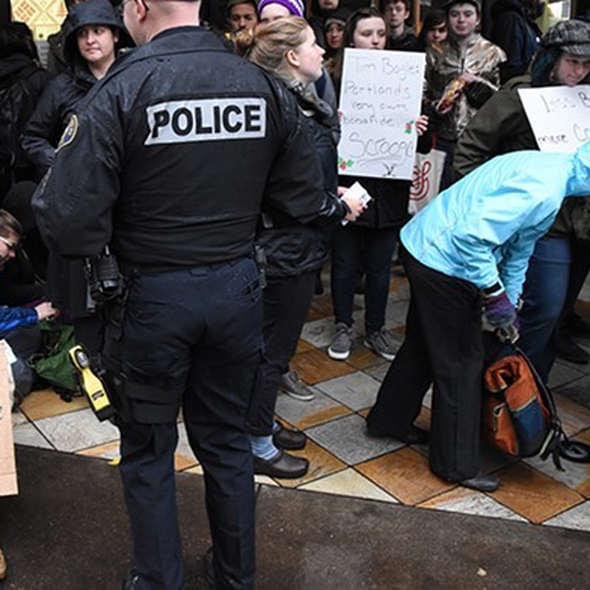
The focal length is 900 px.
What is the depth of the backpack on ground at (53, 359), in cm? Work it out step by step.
Opposite edges: (59, 320), (62, 397)
Real size ≈ 37.4 cm
Size in the image = √((62 − 59)² + (397 − 320)²) = 77 px
Distance = focal length × real size / size in the image = 900 × 37.4 / 77 = 437.1 cm
